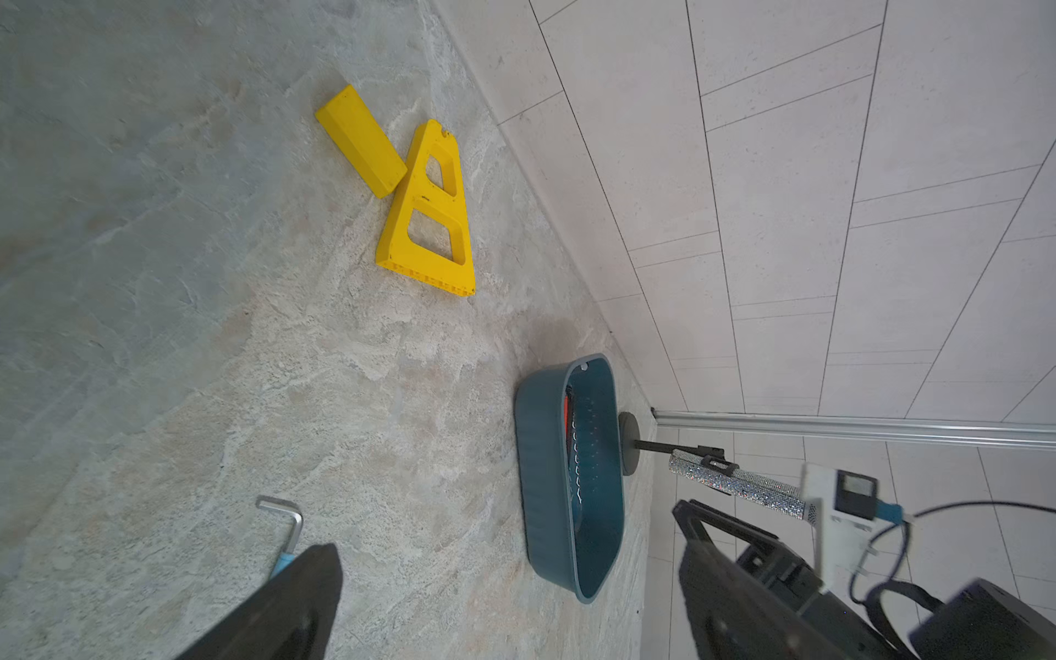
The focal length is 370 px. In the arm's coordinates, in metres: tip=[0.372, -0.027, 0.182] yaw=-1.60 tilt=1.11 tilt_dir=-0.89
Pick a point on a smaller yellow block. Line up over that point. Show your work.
Smaller yellow block: at (346, 117)
Where the gripper would land: (234, 484)
Gap right in the image ≈ 0.035 m
Gap up in the image ≈ 0.206 m
Image right, in the arm's axes = (cos(yaw), sin(yaw)) = (cos(-1.60), sin(-1.60)) = (-0.029, -1.000)
Image up, in the arm's axes = (-sin(yaw), cos(yaw)) = (1.000, -0.029)
Move = gap right × image right + gap up × image up = 0.035 × (-0.029, -1.000) + 0.206 × (1.000, -0.029) = (0.205, -0.041) m
New position = tip + move = (0.372, -0.027) + (0.205, -0.041) = (0.577, -0.068) m
Length of the move = √(0.205² + (-0.041)²) = 0.209 m
Lined up before the move (within 0.02 m)? 0.209 ≥ 0.02, so no
